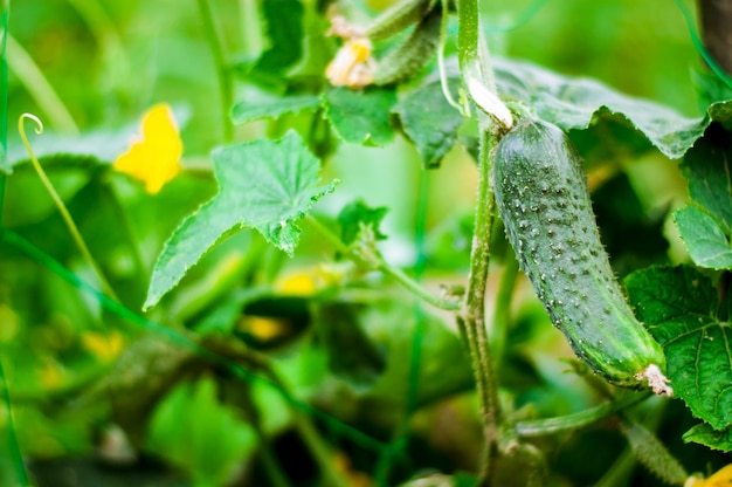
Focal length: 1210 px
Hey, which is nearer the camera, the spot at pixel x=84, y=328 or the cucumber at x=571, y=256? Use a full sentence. Of the spot at pixel x=84, y=328 and the cucumber at x=571, y=256, the lower depth value goes to the cucumber at x=571, y=256.
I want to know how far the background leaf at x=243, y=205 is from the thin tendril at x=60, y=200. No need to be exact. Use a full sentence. A string stretched from the background leaf at x=243, y=205 to the thin tendril at x=60, y=200 would measure 108mm.
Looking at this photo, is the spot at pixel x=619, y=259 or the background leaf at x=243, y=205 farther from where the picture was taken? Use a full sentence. Given the spot at pixel x=619, y=259 and the background leaf at x=243, y=205, the farther one from the lens is the spot at pixel x=619, y=259.
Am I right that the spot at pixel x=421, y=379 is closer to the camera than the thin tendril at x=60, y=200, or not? No.
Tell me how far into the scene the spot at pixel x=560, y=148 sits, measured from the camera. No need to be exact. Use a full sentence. Along the camera's viewing axis, the spot at pixel x=560, y=148 is 424mm out.
